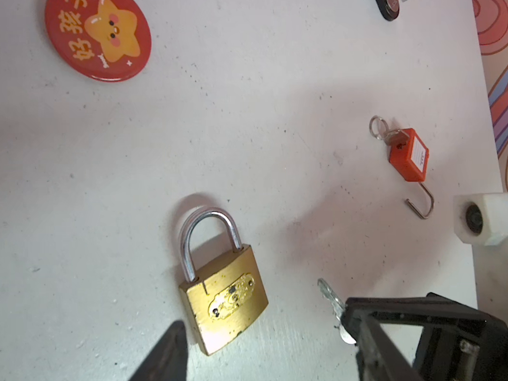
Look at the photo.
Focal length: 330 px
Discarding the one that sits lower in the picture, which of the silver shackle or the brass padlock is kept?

the silver shackle

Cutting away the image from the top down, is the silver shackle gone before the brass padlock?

yes

